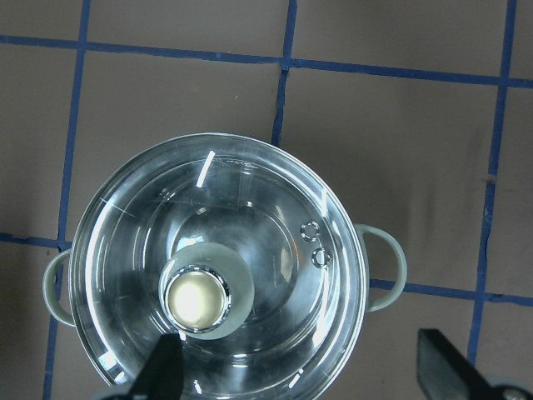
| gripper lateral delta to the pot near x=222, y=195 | Left: 6.0 cm. |
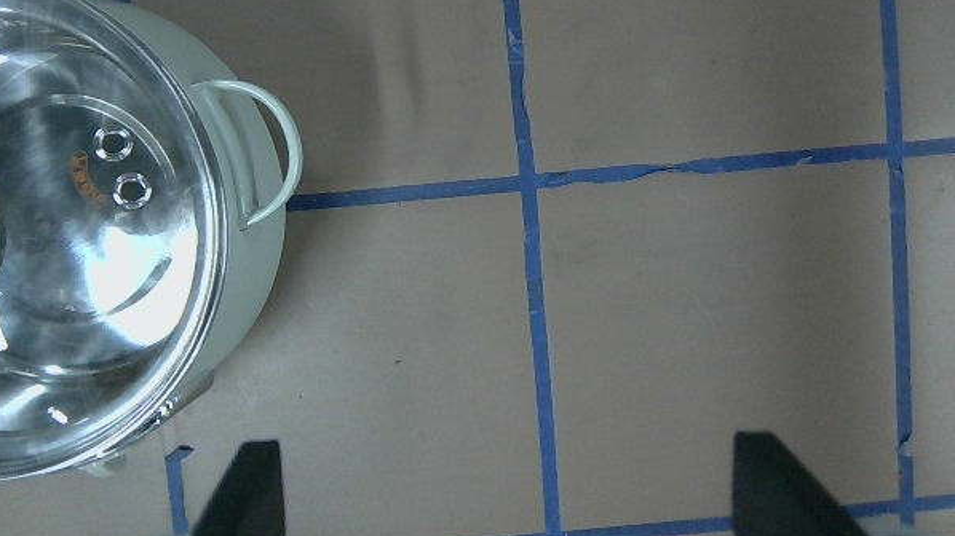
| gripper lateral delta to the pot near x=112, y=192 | Left: 20.8 cm. |
